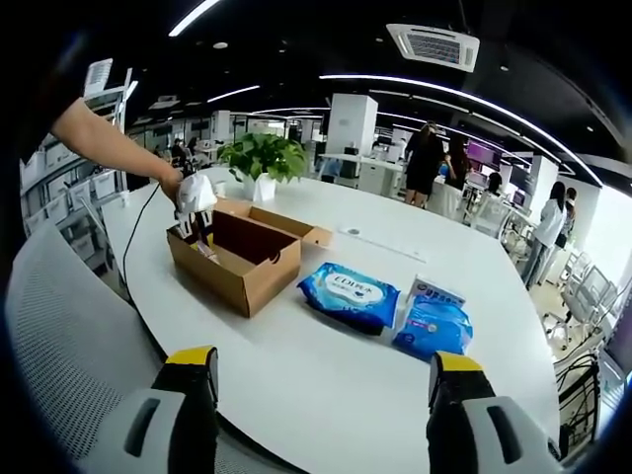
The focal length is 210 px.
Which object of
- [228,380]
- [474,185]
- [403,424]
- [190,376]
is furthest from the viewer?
[474,185]

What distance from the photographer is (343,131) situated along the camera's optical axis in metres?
4.790

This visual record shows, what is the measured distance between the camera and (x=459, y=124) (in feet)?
14.189

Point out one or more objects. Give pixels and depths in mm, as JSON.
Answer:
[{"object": "potted plant", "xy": [263, 160], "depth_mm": 735}, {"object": "white table", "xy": [326, 365], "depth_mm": 275}, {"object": "smaller blue pack", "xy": [431, 323], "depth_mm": 290}, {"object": "blue wipes pack", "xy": [352, 293], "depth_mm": 354}]

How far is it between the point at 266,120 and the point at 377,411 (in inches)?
264.35

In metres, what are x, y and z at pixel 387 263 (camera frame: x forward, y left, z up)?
(0.538, -0.168, -0.022)

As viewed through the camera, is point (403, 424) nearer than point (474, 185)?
Yes

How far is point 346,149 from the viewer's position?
4.843 meters

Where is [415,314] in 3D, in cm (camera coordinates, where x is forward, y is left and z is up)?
(30.6, -14.7, -9.6)

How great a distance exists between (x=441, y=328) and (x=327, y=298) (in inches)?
7.86

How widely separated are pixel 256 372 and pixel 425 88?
218.49 inches

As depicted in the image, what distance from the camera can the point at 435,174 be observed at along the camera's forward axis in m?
2.463

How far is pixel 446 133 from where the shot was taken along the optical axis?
460.9cm

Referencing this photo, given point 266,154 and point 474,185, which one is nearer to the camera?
point 266,154

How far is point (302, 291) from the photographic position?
0.372 m

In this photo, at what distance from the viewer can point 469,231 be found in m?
0.894

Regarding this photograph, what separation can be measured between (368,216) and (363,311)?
582 mm

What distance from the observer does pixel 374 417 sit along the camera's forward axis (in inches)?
8.13
